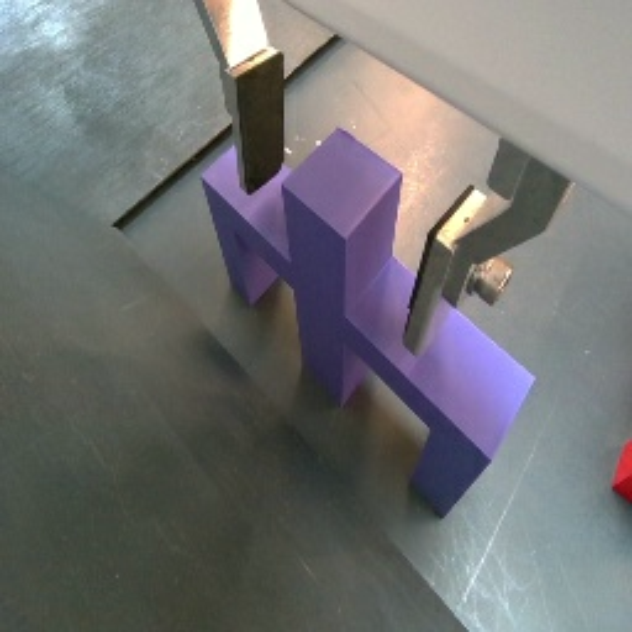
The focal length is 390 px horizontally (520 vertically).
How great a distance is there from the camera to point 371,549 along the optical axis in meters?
0.159

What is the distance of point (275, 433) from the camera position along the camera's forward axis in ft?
0.600

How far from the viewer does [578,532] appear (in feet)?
0.575

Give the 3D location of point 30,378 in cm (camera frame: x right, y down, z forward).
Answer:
(-9.2, 1.5, 12.6)

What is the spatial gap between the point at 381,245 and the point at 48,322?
0.132m

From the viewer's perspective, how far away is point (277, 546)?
132 mm

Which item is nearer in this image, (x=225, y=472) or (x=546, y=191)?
(x=546, y=191)

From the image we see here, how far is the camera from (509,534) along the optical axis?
176mm

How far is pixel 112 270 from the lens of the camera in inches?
8.36

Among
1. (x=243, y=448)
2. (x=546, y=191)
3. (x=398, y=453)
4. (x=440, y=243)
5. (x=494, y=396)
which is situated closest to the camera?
(x=546, y=191)

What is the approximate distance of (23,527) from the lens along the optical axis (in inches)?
3.66

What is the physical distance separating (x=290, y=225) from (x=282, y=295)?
0.096 metres

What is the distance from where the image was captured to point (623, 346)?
21.3cm

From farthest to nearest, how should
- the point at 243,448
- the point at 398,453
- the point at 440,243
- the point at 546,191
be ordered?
1. the point at 398,453
2. the point at 243,448
3. the point at 440,243
4. the point at 546,191

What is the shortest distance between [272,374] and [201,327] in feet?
0.151

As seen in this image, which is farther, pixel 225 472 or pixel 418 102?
pixel 418 102

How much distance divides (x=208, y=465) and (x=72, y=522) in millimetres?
49

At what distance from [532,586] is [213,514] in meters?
0.141

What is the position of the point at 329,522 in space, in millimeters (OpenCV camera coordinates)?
(9, 62, 157)

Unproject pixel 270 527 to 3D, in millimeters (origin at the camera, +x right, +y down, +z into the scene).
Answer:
(-14, 55, 136)

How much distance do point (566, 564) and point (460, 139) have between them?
220 millimetres

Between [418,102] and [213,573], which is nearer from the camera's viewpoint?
[213,573]

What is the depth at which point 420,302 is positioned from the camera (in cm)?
12.5
